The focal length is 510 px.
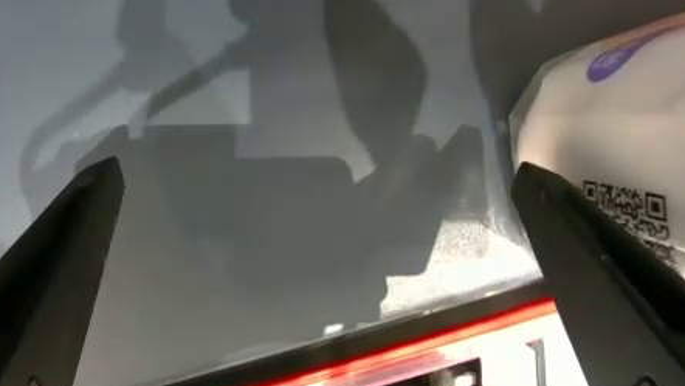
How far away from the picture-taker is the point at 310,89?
15.8 cm

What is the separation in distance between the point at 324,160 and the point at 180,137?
0.146 feet

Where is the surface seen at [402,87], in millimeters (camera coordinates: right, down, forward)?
(18, -33, 164)

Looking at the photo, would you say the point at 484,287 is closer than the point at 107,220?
No

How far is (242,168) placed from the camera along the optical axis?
0.509 feet

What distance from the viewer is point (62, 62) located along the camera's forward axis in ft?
0.467

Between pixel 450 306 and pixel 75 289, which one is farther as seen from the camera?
pixel 450 306

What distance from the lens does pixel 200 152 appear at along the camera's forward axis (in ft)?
0.500

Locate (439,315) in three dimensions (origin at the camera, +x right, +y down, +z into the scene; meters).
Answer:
(0.031, 0.041, 0.174)

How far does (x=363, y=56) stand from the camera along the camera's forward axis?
0.161m

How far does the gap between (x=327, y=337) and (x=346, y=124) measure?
2.65 inches

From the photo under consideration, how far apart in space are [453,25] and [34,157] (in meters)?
0.133

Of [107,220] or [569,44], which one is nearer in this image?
[107,220]

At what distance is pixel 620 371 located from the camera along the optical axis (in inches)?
3.72

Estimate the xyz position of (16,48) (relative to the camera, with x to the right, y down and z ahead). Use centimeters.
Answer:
(-9.5, -4.2, 13.9)

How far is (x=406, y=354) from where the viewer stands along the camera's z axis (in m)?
0.169

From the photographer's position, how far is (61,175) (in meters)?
0.144

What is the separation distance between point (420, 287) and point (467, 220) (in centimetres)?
2.6

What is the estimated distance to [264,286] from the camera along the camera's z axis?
15.9 cm

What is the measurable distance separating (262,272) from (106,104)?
0.069m

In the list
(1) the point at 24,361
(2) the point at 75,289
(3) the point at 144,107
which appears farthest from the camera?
(3) the point at 144,107

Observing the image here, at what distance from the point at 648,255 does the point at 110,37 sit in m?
0.143

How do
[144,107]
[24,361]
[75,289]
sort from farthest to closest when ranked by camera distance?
1. [144,107]
2. [75,289]
3. [24,361]
